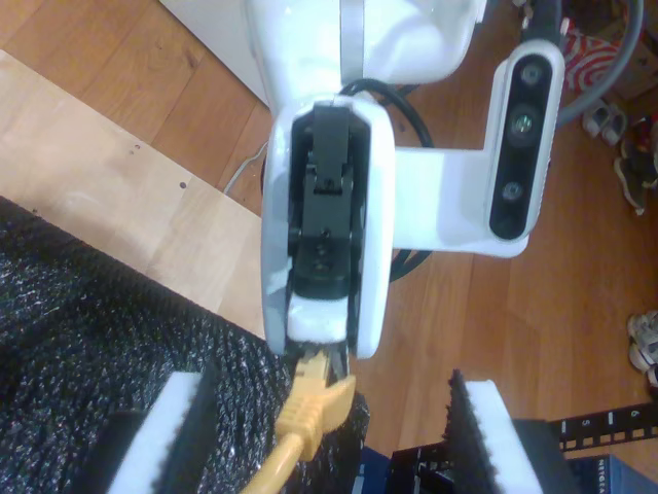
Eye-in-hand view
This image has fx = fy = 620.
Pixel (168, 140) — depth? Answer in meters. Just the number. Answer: 1.700
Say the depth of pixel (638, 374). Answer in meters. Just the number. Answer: 2.920
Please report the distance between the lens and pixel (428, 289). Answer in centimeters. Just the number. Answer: 215.5
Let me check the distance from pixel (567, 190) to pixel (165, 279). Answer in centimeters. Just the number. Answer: 275.8
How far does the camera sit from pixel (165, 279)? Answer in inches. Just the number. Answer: 26.3
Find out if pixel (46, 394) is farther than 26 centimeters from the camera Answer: Yep
